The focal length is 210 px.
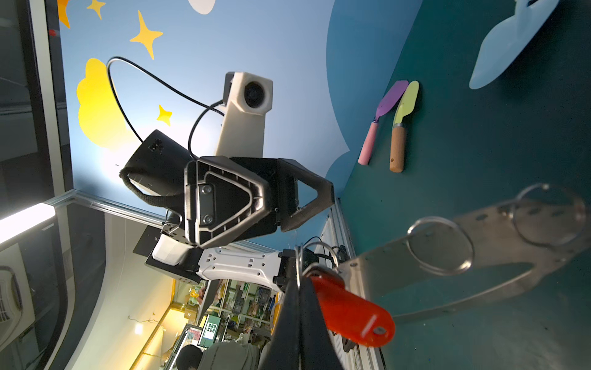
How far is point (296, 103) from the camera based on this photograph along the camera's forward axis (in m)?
0.633

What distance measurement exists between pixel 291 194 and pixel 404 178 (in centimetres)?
26.7

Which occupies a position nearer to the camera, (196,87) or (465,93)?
(465,93)

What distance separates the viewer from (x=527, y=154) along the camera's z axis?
0.188 meters

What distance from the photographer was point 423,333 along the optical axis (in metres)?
0.240

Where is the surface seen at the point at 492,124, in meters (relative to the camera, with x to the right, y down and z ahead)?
(0.216, -0.045, 0.230)

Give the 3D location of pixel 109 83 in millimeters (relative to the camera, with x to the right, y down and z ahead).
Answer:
(-581, -245, 638)

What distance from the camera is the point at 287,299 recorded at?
0.077 m

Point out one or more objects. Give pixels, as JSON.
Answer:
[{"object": "keyring", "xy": [448, 256]}, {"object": "key", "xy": [351, 310]}]

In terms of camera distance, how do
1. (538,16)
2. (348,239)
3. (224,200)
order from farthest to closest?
(348,239)
(538,16)
(224,200)

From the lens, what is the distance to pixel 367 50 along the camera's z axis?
0.574 meters

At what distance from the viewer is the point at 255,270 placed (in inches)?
16.06

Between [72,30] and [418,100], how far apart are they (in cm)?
93.6

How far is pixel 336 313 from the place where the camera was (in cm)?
10.2

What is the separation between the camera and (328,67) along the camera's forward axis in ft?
1.953

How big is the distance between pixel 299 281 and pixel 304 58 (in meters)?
0.607

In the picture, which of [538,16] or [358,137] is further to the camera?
[358,137]

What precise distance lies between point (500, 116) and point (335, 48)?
17.97 inches
